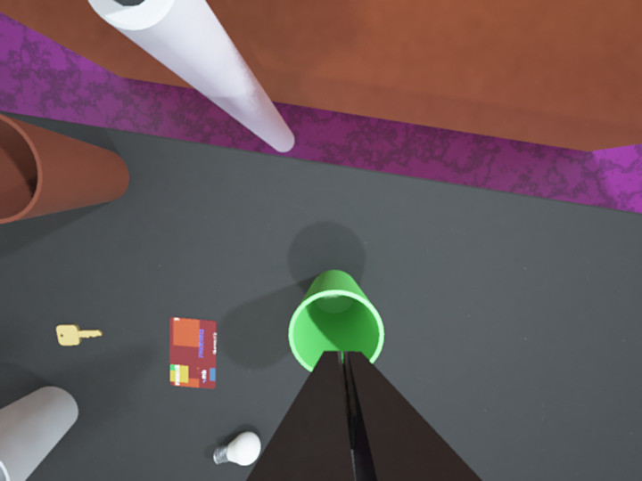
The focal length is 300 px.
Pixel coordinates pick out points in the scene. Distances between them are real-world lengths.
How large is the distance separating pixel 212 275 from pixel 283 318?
0.092 metres

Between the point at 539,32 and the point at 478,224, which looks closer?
the point at 478,224

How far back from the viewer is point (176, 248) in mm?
333

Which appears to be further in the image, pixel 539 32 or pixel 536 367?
pixel 539 32

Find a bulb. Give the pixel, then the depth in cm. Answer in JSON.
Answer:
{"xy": [239, 450], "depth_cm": 34.0}

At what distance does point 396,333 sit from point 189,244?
252mm

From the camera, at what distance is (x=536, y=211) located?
1.035 ft

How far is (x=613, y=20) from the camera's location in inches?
16.96

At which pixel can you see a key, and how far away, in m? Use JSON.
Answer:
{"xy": [74, 334], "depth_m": 0.349}

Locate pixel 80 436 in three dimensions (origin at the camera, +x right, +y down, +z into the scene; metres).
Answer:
(-0.300, 0.245, 0.376)

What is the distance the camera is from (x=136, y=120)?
3.893 feet

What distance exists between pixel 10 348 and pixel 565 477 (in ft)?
2.253

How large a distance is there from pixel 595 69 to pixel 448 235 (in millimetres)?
549

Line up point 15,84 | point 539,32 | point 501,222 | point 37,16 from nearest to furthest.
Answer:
point 501,222, point 539,32, point 37,16, point 15,84

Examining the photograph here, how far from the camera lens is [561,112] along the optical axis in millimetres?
808

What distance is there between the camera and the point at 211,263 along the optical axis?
0.335 meters

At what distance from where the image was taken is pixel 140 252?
0.335m

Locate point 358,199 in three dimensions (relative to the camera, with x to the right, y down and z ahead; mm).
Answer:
(40, -43, 319)

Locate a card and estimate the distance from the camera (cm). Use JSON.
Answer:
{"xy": [193, 352], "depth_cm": 35.2}

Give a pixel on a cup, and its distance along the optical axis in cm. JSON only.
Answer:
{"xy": [334, 321], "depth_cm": 32.1}

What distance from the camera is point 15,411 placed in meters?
0.317
